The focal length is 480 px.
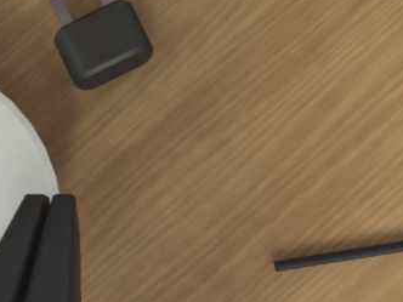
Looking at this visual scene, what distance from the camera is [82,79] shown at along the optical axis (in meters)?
0.211

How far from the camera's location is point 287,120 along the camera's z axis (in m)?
0.235

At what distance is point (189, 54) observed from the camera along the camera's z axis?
237mm

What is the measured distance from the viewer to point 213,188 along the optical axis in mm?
231

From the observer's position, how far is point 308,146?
0.235m

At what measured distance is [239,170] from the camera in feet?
0.762

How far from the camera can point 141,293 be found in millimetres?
225
